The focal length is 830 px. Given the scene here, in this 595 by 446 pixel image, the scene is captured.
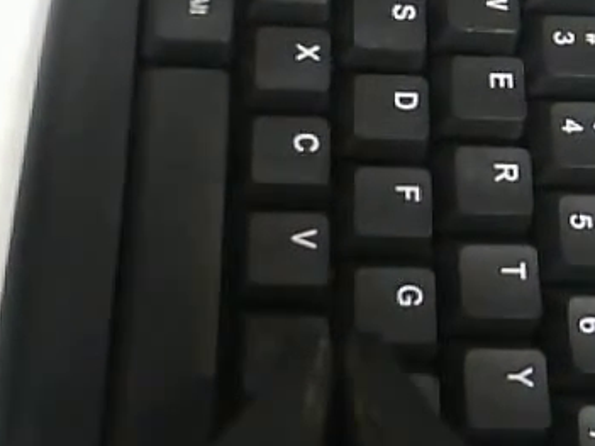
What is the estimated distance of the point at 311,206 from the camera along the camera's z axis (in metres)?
0.15

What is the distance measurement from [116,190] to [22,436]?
44 millimetres

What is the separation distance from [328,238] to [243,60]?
0.04 meters

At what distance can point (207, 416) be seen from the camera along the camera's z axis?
0.458 feet

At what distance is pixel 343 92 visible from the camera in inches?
6.26

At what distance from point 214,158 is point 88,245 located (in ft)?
0.09

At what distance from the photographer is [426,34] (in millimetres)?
162

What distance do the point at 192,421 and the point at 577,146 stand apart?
0.09 m

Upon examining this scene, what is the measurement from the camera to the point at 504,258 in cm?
14.9

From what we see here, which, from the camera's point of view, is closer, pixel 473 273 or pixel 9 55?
pixel 473 273

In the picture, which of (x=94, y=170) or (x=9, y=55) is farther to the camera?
(x=9, y=55)

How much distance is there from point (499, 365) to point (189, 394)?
0.05 meters

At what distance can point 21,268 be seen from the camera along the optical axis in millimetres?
152

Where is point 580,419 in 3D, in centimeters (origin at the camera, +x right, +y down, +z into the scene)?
(4.8, 3.3, 14.1)

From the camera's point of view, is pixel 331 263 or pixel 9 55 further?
pixel 9 55

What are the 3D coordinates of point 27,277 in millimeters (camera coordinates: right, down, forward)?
(-47, 10, 150)

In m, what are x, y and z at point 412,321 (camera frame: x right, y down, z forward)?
(0.020, 0.017, 0.145)

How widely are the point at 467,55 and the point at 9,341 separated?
0.10m

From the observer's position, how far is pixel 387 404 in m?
0.09

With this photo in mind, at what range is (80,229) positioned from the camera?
0.495 feet

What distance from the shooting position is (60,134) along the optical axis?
0.515 feet
